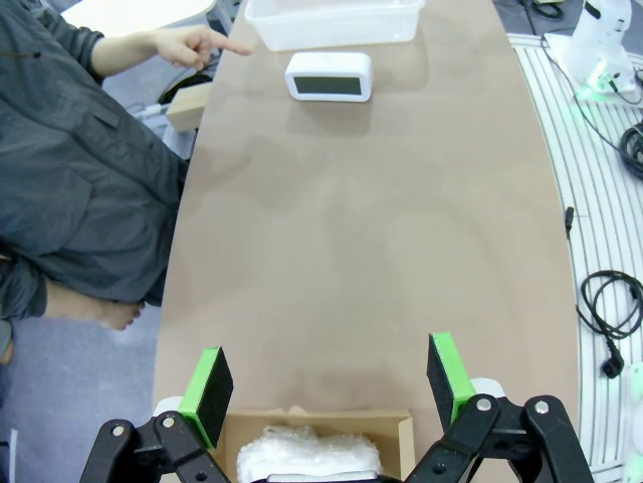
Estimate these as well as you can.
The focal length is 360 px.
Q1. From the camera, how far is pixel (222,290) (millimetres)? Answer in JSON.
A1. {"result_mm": 509}

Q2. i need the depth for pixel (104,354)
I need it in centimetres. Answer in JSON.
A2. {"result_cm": 153.3}

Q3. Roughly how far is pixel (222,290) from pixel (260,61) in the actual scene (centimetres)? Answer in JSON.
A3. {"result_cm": 45.3}

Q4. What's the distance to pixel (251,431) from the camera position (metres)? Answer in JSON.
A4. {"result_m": 0.434}

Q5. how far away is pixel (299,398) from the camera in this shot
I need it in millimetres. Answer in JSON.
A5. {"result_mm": 442}

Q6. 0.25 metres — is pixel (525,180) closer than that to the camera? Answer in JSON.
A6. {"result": false}

